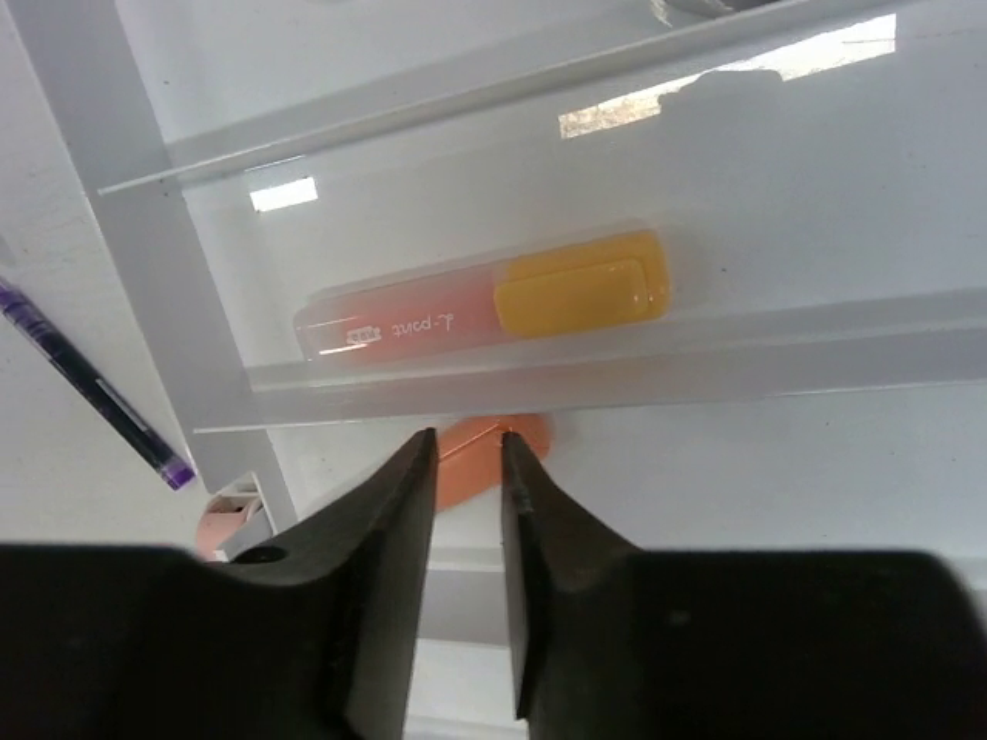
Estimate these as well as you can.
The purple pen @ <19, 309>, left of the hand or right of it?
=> left
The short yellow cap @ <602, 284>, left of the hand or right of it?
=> right
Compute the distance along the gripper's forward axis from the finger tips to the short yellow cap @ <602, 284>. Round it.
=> 4 cm
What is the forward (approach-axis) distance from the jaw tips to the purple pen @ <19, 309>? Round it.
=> 10 cm
